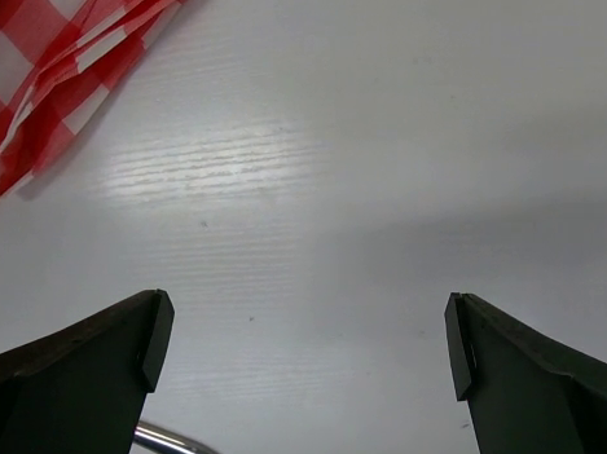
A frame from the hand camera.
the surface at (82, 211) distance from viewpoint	12.1 inches
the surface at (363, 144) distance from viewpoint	11.0 inches
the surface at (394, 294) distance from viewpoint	11.3 inches
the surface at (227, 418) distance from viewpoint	12.3 inches
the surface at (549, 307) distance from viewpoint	10.9 inches
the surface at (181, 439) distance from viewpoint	12.5 inches
